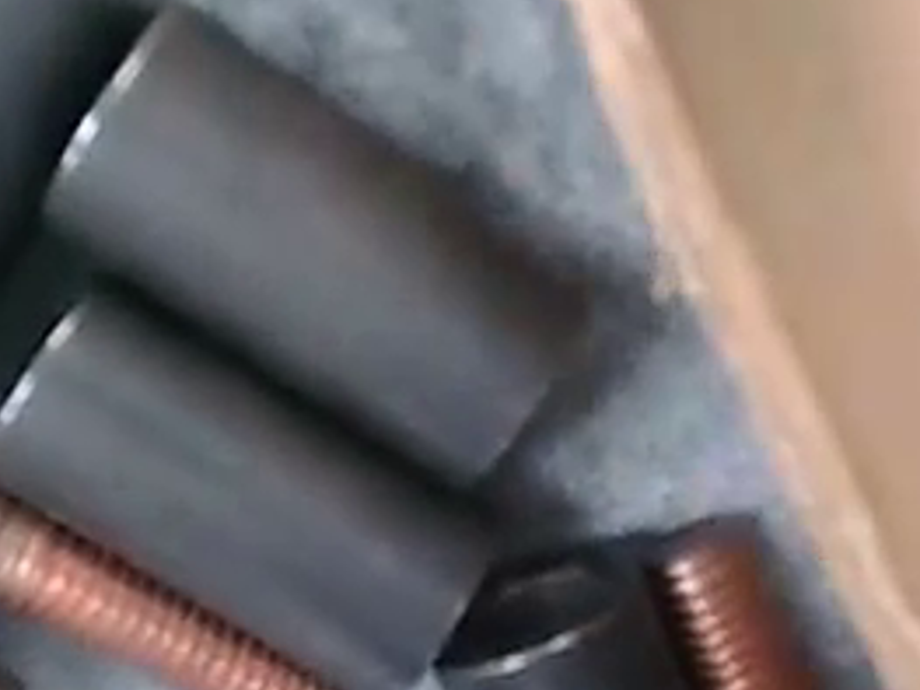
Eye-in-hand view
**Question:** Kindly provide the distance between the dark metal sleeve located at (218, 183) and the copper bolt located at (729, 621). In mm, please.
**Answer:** 58 mm

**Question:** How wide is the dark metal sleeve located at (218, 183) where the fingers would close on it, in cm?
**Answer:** 2.0 cm

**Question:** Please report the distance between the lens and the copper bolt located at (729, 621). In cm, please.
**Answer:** 14.3 cm

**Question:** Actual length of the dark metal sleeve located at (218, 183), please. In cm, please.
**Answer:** 3.9 cm

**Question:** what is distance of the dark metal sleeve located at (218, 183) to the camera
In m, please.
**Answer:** 0.117 m

